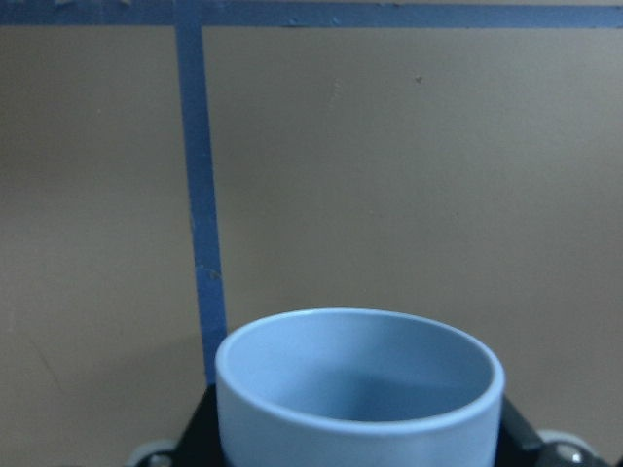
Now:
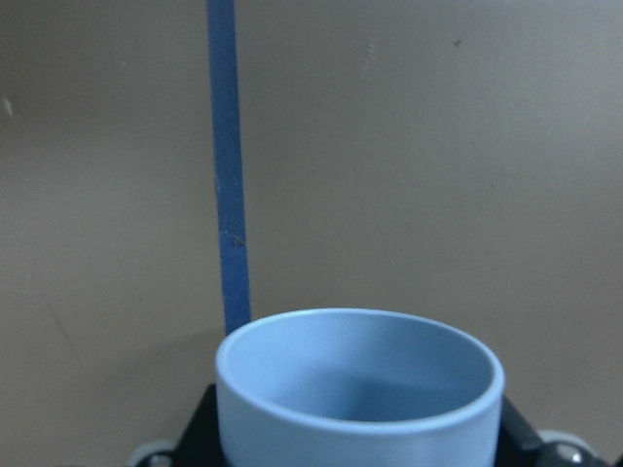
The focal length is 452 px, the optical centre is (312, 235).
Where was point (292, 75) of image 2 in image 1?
[261, 115]
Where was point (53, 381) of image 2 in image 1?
[39, 415]
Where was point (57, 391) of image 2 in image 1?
[44, 424]
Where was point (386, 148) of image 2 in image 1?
[354, 181]
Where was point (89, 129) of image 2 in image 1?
[67, 174]
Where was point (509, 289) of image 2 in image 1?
[477, 310]
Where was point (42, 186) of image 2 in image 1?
[24, 229]
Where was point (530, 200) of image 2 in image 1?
[494, 225]
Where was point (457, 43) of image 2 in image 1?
[418, 79]
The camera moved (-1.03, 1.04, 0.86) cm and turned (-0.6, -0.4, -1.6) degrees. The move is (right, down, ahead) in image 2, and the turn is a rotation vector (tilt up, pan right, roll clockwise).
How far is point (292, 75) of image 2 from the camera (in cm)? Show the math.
Same point in image 1: (261, 115)
Lens distortion: small
Corrected for the turn = (261, 115) rotated by (0.6, 0.4, 1.6) degrees = (267, 109)
Disparity in y = 109 − 75 = 34 px
Pixels from centre = 109 − 235 = -126 px
Depth = (focal length × move down − pixels from centre × move ahead) ÷ disparity = (452 × 1.04 − (-126) × 0.86) ÷ 34 = (470.08 − (-108.36)) ÷ 34 = 578.44 ÷ 34 = 17.0 cm
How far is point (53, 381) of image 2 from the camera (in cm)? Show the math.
Same point in image 1: (39, 415)
Lens distortion: small
Corrected for the turn = (39, 415) rotated by (0.6, 0.4, 1.6) degrees = (40, 401)
Disparity in y = 401 − 381 = 20 px
Pixels from centre = 401 − 235 = 166 px
Depth = (focal length × move down − pixels from centre × move ahead) ÷ disparity = (452 × 1.04 − 166 × 0.86) ÷ 20 = (470.08 − 142.76) ÷ 20 = 327.32 ÷ 20 = 16.4 cm
